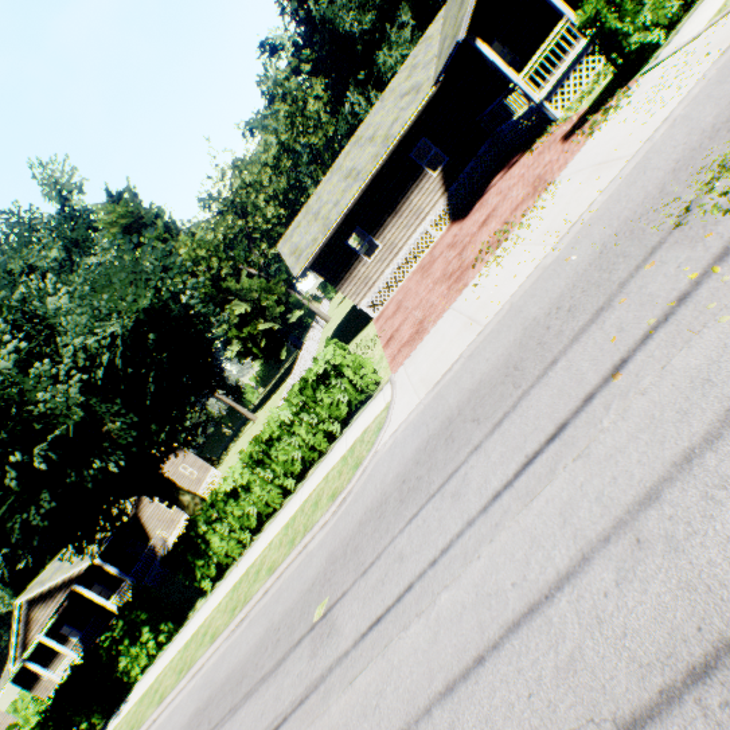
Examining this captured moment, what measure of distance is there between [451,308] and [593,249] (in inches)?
198

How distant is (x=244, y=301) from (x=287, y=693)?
40285mm

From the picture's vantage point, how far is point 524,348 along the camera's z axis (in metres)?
7.31

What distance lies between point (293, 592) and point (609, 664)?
7137 millimetres

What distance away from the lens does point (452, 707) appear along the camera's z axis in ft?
13.7

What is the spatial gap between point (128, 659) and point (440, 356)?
52.0ft

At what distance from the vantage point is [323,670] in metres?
6.35

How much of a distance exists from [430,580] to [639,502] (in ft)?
9.09

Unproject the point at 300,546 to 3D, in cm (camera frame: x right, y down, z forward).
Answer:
(-155, 430, 1017)

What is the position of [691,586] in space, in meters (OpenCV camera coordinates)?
(2.32, 1.58, 3.19)

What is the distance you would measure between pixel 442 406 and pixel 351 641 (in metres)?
4.31

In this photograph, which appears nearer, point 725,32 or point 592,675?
point 592,675

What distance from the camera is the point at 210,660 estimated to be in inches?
423

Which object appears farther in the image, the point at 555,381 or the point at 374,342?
the point at 374,342

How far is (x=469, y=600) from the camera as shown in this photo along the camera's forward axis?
4.84 meters

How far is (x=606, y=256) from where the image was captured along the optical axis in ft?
23.0

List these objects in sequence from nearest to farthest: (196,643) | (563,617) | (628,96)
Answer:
(563,617)
(628,96)
(196,643)

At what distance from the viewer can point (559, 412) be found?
5571 mm

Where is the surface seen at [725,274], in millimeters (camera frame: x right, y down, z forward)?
(3835, -963, 4759)

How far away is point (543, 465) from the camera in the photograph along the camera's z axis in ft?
17.1

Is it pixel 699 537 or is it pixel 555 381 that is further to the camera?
pixel 555 381

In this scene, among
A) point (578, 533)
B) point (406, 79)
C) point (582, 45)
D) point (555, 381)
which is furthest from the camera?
point (406, 79)

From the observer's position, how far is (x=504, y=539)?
4981 mm
